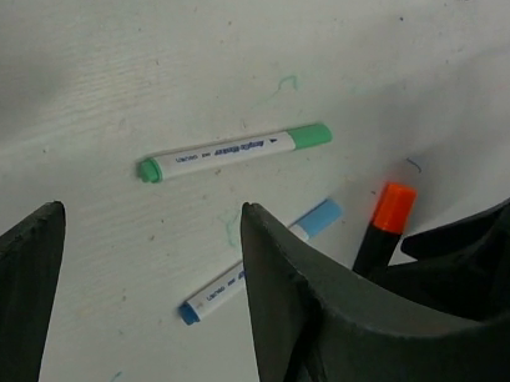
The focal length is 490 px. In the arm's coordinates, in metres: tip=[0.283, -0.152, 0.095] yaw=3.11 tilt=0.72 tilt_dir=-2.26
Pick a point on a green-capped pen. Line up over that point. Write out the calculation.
Green-capped pen: at (235, 152)
Going straight down, the gripper lands at: (74, 133)
Error right in the image ~ 0.085 m
Error up in the image ~ -0.020 m
Image right, in the arm's axes = (cos(yaw), sin(yaw)) = (cos(3.11), sin(3.11)) = (-1.000, 0.032)
Image up, in the arm's axes = (-sin(yaw), cos(yaw)) = (-0.032, -1.000)
Move = error right * image right + error up * image up = 0.085 * (-1.000, 0.032) + (-0.020) * (-0.032, -1.000) = (-0.084, 0.023) m
Goal = tip + move = (0.283, -0.152) + (-0.084, 0.023) = (0.199, -0.129) m
Length of the move = sqrt((-0.084)**2 + 0.023**2) = 0.087 m
Lined up before the move (within 0.02 m)? 0.087 >= 0.02, so no
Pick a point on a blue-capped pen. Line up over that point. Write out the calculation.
Blue-capped pen: at (218, 291)
Going straight down, the gripper lands at: (74, 133)
Error right in the image ~ 0.080 m
Error up in the image ~ -0.108 m
Image right, in the arm's axes = (cos(yaw), sin(yaw)) = (cos(3.11), sin(3.11)) = (-1.000, 0.032)
Image up, in the arm's axes = (-sin(yaw), cos(yaw)) = (-0.032, -1.000)
Move = error right * image right + error up * image up = 0.080 * (-1.000, 0.032) + (-0.108) * (-0.032, -1.000) = (-0.077, 0.111) m
Goal = tip + move = (0.283, -0.152) + (-0.077, 0.111) = (0.206, -0.041) m
Length of the move = sqrt((-0.077)**2 + 0.111**2) = 0.135 m
Lined up before the move (within 0.02 m)? 0.135 >= 0.02, so no
